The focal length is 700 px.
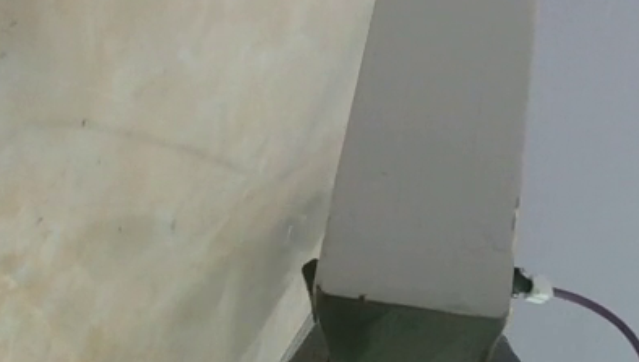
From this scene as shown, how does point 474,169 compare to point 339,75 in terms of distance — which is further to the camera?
point 339,75

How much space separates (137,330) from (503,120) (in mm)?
235

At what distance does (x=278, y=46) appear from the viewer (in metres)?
0.328

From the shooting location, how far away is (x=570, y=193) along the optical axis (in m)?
0.677

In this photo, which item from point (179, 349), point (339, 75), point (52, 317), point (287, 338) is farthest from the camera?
point (287, 338)

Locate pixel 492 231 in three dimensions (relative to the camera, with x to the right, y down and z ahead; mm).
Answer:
(21, 6, 82)

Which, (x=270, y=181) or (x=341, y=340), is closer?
(x=341, y=340)

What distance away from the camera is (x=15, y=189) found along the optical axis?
0.597 feet

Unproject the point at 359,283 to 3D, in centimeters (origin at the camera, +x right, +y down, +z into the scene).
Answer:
(0.5, 1.2, 8.0)

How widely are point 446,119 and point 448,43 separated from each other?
1.2 cm

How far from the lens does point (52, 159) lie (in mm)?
193

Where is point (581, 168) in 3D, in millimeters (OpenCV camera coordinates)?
(257, -13, 663)

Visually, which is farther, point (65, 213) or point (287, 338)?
point (287, 338)

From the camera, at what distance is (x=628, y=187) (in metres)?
0.655

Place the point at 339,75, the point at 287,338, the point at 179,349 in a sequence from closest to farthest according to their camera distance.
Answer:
1. the point at 179,349
2. the point at 339,75
3. the point at 287,338

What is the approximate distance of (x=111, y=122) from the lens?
0.215 m

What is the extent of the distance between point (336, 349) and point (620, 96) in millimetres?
607

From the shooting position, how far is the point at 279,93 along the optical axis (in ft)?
1.175

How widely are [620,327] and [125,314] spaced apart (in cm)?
59.3

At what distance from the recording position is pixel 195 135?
0.278 metres

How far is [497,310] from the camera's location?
0.077m

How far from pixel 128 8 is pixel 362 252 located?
14.4cm

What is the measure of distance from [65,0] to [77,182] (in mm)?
55
